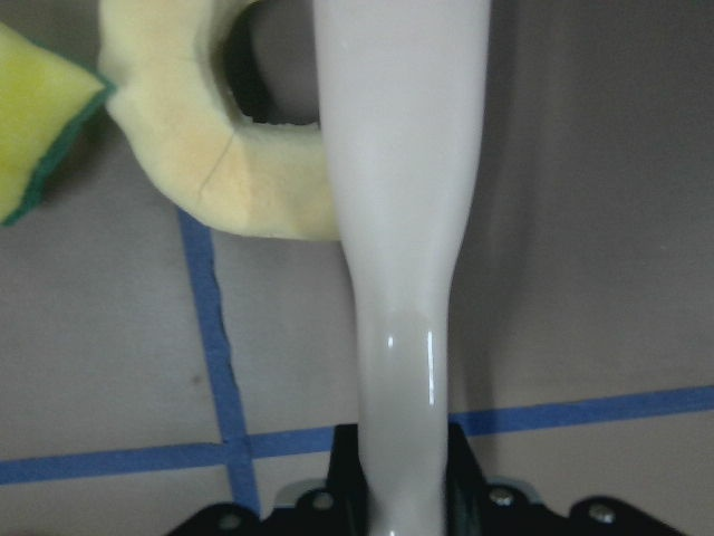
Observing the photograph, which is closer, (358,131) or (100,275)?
(358,131)

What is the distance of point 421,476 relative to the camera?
12.9 centimetres

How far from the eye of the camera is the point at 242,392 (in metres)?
0.18

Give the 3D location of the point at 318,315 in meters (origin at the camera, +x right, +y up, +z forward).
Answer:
(-0.016, -0.018, 0.180)

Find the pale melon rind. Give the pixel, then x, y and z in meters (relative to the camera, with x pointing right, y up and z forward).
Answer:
(223, 168), at (-0.038, 0.026, 0.141)

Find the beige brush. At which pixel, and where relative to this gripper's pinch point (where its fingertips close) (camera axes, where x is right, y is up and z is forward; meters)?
(402, 223), offset (-0.002, 0.069, -0.041)

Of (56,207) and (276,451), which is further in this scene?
(276,451)

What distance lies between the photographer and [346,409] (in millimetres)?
187

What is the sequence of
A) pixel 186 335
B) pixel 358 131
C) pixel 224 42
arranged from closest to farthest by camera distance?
pixel 358 131 < pixel 224 42 < pixel 186 335

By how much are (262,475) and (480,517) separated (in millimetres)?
108

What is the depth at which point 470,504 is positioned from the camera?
117 mm

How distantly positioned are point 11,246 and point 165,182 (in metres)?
0.07

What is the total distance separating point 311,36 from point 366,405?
112 mm

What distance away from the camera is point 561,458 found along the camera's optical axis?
0.19 metres

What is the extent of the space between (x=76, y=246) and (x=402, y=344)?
11.9 cm

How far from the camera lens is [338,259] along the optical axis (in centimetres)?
17.5

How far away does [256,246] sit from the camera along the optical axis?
17.4 cm

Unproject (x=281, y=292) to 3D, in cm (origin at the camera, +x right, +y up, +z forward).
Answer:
(-2.8, -0.9, 17.7)

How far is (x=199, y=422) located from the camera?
0.616ft
